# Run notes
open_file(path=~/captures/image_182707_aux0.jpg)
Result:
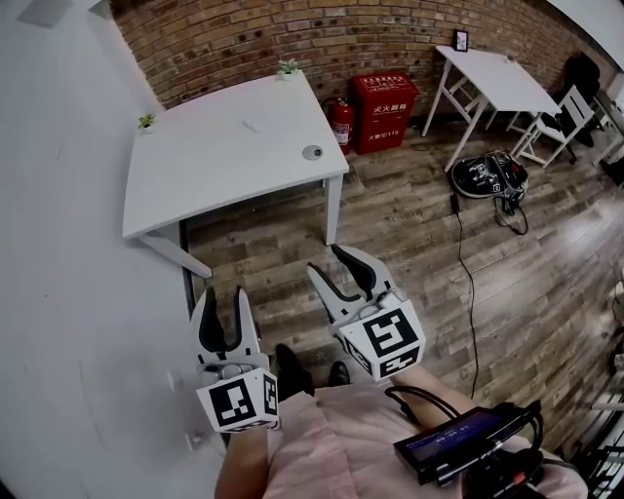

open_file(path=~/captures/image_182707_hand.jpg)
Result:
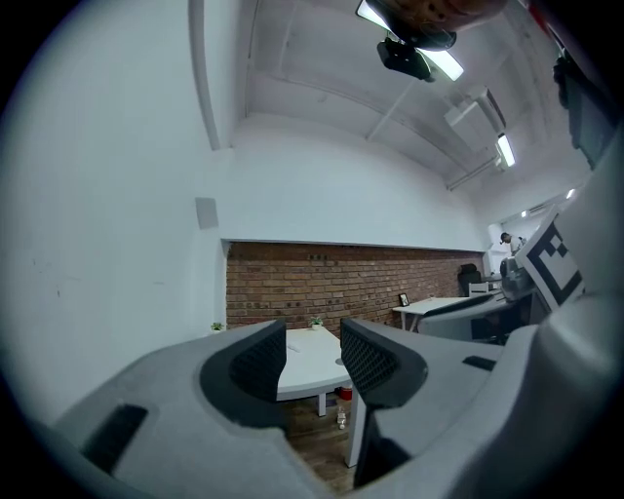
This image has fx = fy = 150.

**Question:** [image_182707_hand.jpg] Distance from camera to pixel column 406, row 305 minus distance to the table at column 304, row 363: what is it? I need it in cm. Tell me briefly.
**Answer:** Roughly 91.7 centimetres farther from the camera.

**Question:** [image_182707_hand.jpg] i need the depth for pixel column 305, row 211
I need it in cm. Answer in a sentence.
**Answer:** That's 123.2 centimetres.

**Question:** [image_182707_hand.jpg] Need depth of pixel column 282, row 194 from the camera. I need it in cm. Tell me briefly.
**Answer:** Close to 120.6 centimetres.

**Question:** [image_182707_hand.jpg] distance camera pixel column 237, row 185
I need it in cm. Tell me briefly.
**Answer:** 110.5 centimetres from the camera.

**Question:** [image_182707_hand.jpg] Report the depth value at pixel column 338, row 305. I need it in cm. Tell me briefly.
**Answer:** 126.7 centimetres.

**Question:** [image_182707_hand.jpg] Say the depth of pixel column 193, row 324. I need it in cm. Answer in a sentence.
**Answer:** That's 73.7 centimetres.

